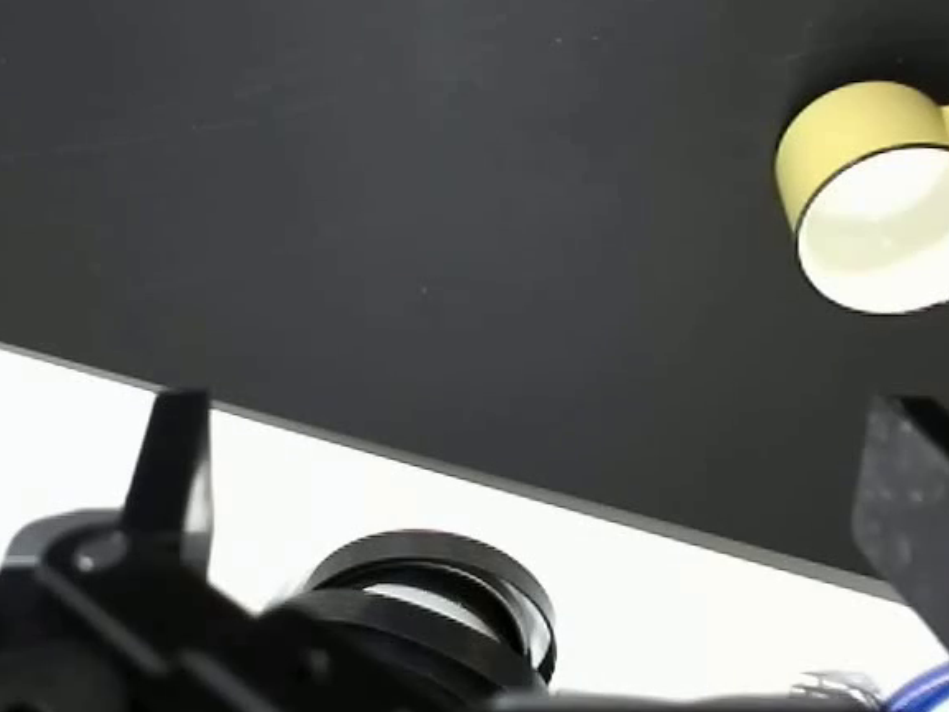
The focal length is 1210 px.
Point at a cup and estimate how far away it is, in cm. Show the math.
Position in the image: (893, 196)
Edge pixels: (902, 312), (919, 90)
Size in pixels = √((919 - 902)² + (312 - 90)²) = 223 px
True size ≈ 11.1 cm
Distance from the camera = focal length · true size / size in pixels = 1210 · 11.1 / 223 = 60.2 cm
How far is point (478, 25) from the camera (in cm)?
63.6
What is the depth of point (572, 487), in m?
0.816
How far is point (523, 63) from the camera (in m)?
0.645
